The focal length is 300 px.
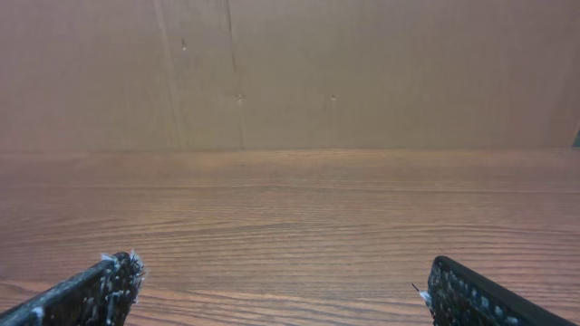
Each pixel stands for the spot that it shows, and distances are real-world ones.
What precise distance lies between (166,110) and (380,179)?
0.462 m

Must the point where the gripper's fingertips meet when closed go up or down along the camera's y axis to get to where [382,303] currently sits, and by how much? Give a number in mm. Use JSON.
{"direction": "down", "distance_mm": 103}

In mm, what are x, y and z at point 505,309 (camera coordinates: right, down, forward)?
(48, 33, 65)

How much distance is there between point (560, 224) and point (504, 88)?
281 mm

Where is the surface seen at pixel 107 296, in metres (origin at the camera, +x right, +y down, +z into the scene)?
(-0.047, 0.035, 0.076)

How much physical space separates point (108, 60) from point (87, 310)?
2.198 ft

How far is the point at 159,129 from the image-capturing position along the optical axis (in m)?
0.655

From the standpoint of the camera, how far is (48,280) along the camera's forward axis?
336mm

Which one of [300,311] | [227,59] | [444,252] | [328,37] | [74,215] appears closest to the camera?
[300,311]

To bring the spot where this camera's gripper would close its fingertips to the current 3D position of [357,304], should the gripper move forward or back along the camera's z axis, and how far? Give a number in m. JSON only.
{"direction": "forward", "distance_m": 0.190}

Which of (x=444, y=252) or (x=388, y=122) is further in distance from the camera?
(x=388, y=122)

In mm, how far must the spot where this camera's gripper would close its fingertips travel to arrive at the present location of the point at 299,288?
233

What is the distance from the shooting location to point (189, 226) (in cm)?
41.2

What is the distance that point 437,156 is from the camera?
563 millimetres

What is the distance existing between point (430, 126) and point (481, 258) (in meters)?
0.322

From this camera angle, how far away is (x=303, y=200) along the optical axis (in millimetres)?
454

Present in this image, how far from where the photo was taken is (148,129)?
0.659m

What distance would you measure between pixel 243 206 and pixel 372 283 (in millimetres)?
218

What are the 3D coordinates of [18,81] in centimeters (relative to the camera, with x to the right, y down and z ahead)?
(-59.4, -17.5, 64.5)

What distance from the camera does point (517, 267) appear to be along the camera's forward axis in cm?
31.2

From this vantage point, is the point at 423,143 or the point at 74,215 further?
the point at 423,143

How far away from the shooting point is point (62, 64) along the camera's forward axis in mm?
617

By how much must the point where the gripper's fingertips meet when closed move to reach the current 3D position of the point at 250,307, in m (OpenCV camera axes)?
(-0.036, 0.110, 0.195)

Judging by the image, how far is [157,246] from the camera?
37.8cm

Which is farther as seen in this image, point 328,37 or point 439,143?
point 439,143

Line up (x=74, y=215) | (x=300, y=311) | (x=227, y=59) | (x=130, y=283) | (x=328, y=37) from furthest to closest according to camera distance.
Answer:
(x=227, y=59)
(x=328, y=37)
(x=74, y=215)
(x=300, y=311)
(x=130, y=283)

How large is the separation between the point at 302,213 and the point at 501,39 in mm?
462
